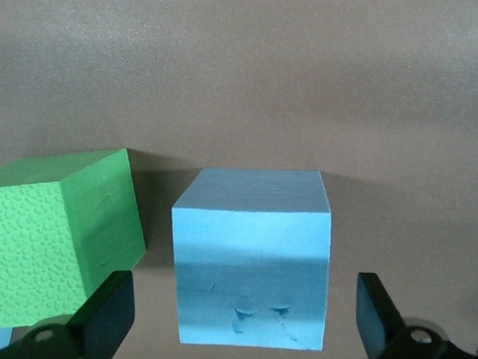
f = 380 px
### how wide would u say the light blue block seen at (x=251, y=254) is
Roughly 2.4 in

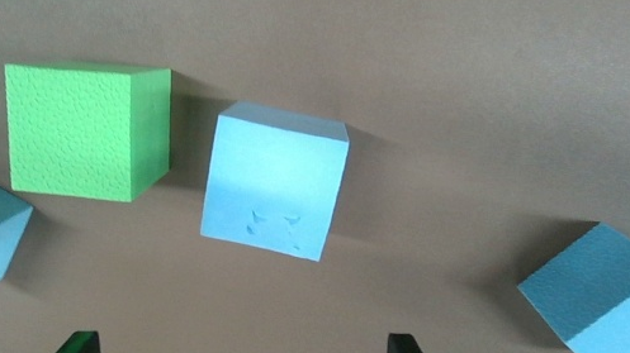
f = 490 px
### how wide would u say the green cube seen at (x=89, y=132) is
Roughly 3.2 in

